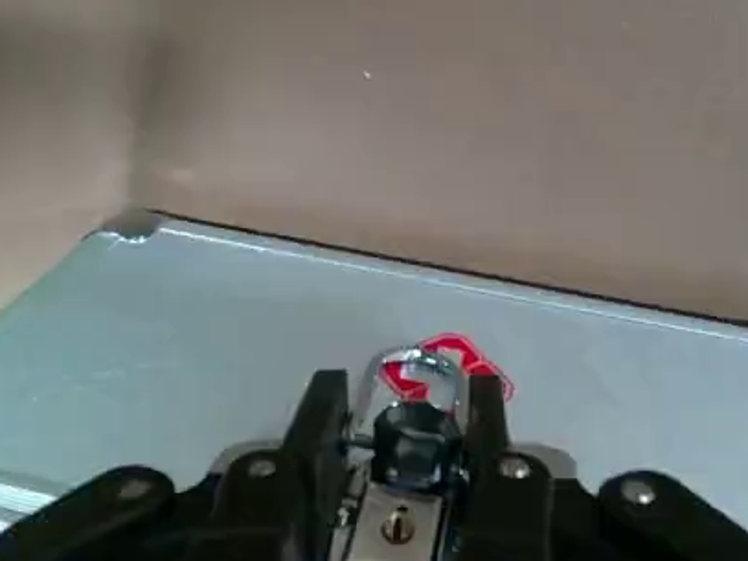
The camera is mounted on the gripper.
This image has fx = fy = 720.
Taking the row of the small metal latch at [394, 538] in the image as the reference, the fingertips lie above it.
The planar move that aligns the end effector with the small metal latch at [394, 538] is 1 millimetre left and 8 millimetres down.
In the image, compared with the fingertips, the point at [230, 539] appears lower.
